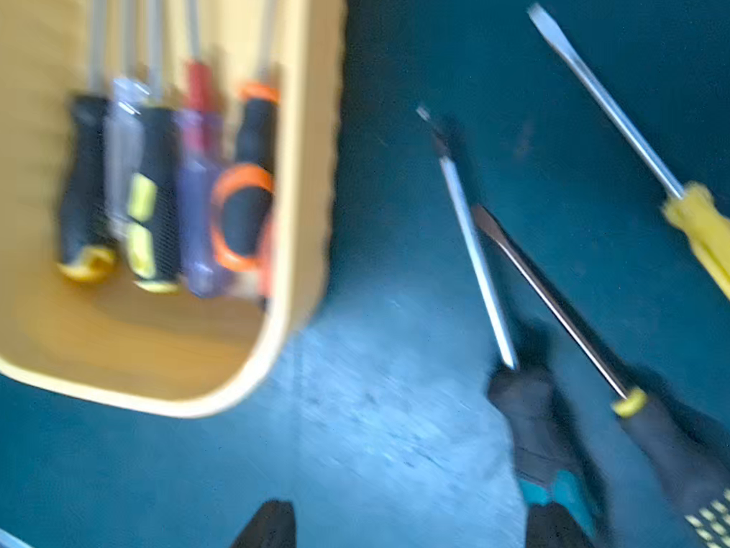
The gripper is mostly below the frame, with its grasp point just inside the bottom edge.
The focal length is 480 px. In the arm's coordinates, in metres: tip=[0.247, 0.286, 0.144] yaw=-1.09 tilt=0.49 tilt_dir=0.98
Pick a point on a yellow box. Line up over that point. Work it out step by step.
Yellow box: pixel (119, 346)
Going straight down, the gripper lands at: (471, 367)
Gap right in the image ≈ -0.162 m
Gap up in the image ≈ 0.008 m
Image right, in the arm's axes = (cos(yaw), sin(yaw)) = (cos(-1.09), sin(-1.09)) = (0.462, -0.887)
Image up, in the arm's axes = (-sin(yaw), cos(yaw)) = (0.887, 0.462)
Move = gap right · image right + gap up · image up = -0.162 · (0.462, -0.887) + 0.008 · (0.887, 0.462) = (-0.068, 0.147) m
Target = tip + move = (0.247, 0.286) + (-0.068, 0.147) = (0.179, 0.433) m
Distance to move = √((-0.068)² + 0.147²) = 0.162 m
Lined up already (within 0.02 m)? 0.162 ≥ 0.02, so no
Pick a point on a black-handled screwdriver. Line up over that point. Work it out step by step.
Black-handled screwdriver: pixel (85, 235)
Going straight down, the gripper lands at: (471, 367)
Gap right in the image ≈ -0.190 m
Gap up in the image ≈ 0.056 m
Image right, in the arm's axes = (cos(yaw), sin(yaw)) = (cos(-1.09), sin(-1.09)) = (0.462, -0.887)
Image up, in the arm's axes = (-sin(yaw), cos(yaw)) = (0.887, 0.462)
Move = gap right · image right + gap up · image up = -0.190 · (0.462, -0.887) + 0.056 · (0.887, 0.462) = (-0.038, 0.194) m
Target = tip + move = (0.247, 0.286) + (-0.038, 0.194) = (0.209, 0.480) m
Distance to move = √((-0.038)² + 0.194²) = 0.198 m
Lined up already (within 0.02 m)? 0.198 ≥ 0.02, so no
